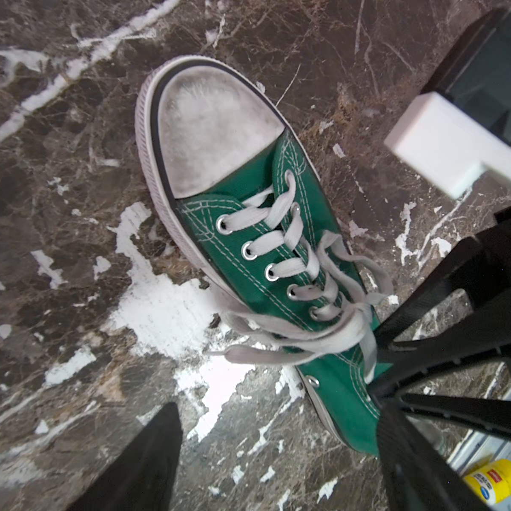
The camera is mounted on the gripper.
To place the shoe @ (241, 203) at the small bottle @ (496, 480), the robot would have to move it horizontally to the right in the image.
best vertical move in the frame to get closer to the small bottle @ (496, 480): down
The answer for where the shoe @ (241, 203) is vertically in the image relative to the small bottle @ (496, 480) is up.
